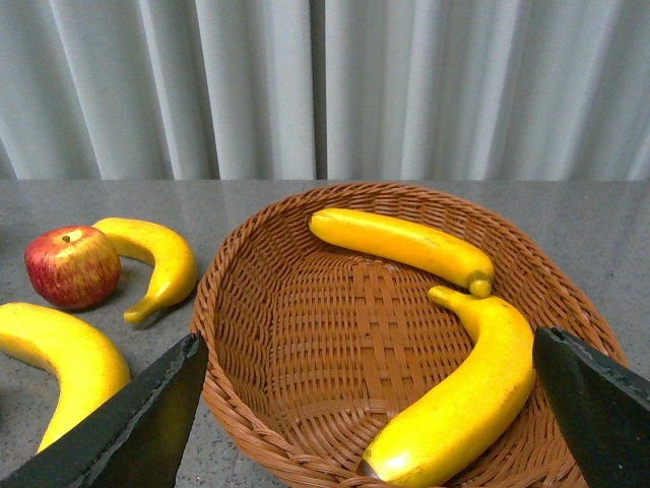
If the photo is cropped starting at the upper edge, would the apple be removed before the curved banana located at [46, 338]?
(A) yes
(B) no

A

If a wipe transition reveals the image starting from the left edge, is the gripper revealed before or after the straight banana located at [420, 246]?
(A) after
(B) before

B

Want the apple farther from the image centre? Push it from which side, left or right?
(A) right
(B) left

A

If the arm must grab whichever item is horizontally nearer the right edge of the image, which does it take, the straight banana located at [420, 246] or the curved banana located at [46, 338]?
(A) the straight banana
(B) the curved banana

A

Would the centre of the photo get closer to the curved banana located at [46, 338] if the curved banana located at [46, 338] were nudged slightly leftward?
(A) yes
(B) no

B

